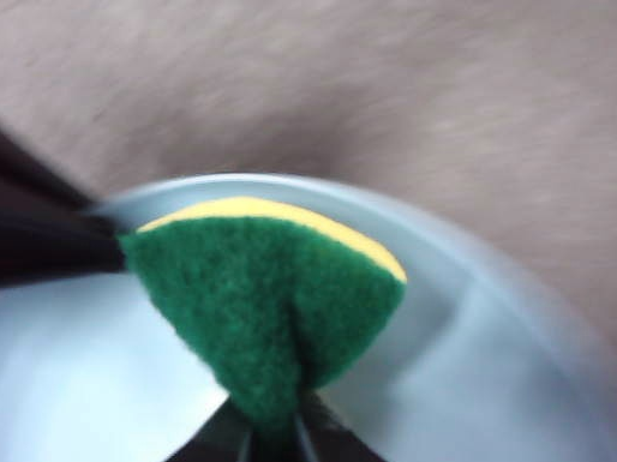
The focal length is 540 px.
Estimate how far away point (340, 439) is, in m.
0.10
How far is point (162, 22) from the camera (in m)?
0.36
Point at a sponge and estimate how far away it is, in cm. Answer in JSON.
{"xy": [270, 301], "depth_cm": 13.8}
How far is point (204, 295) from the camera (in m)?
0.14
